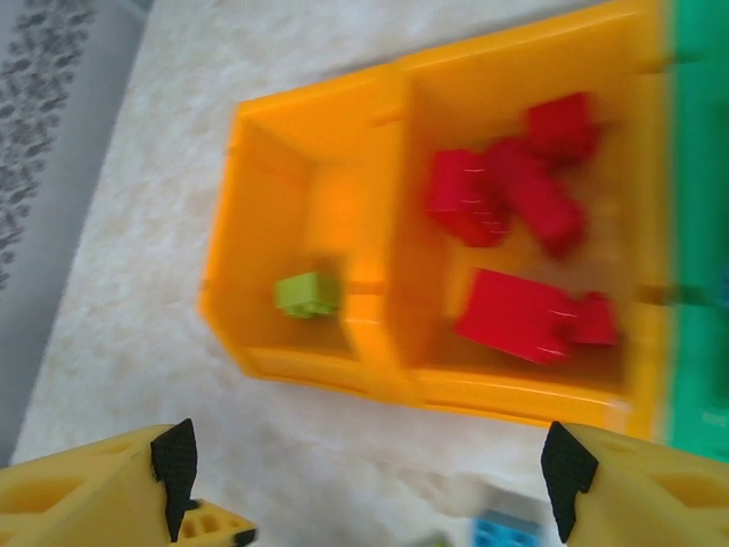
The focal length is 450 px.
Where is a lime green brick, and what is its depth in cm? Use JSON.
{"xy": [308, 295], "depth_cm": 28.8}
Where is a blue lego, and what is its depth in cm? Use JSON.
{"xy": [497, 529], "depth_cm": 21.6}
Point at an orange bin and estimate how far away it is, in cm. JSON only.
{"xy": [325, 182], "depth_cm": 34.5}
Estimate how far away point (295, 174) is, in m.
0.331
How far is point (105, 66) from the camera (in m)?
0.595
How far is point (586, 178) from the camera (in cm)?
24.5
